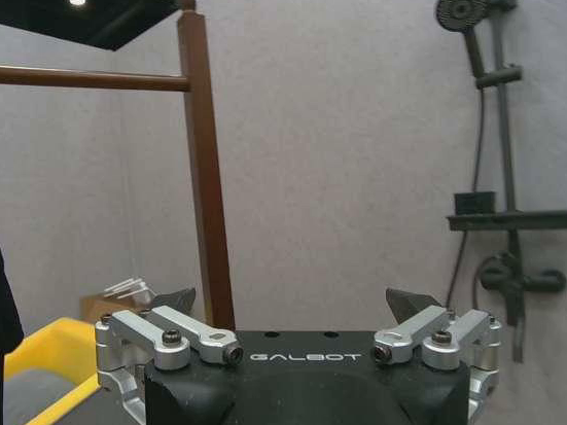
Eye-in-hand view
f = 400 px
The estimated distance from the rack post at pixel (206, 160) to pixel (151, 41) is 5.9 feet.
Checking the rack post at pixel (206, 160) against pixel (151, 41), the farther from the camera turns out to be pixel (151, 41).
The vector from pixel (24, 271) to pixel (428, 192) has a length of 6.2 feet.
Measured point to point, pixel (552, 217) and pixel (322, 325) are 2.8 feet apart.
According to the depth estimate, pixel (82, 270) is 7.1 feet from the camera.
